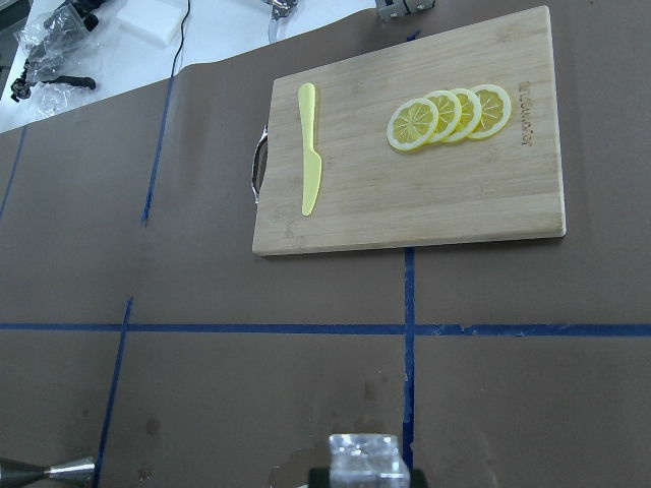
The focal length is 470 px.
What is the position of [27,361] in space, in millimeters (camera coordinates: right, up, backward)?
(-456, -182, -715)

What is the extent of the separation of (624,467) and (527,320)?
0.412ft

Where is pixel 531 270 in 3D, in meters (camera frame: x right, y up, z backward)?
(0.182, -0.025, -0.418)

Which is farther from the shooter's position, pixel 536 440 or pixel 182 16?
pixel 182 16

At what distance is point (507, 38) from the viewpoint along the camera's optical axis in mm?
479

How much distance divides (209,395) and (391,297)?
24.4 centimetres

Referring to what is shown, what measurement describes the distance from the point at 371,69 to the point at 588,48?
0.730 ft

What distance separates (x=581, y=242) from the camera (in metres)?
0.407

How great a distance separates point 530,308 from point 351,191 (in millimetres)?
214

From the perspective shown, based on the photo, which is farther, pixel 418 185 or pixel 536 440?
pixel 418 185

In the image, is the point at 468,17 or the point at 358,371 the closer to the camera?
the point at 358,371

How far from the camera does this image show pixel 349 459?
14.2cm

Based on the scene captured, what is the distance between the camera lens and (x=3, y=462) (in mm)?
507

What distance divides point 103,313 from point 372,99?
47.4 cm

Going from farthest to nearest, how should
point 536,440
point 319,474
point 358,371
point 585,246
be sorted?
point 358,371
point 585,246
point 536,440
point 319,474

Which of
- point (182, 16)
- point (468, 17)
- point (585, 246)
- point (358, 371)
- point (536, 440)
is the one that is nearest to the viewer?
point (536, 440)

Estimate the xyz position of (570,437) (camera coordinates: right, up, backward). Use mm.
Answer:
(192, -154, -369)

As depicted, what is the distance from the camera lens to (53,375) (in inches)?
26.70

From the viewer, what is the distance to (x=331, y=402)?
0.470 m

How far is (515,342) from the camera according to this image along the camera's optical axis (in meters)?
0.408

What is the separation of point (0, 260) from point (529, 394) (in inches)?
34.54

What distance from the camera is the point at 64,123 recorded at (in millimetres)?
870

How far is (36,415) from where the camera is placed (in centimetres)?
67.0
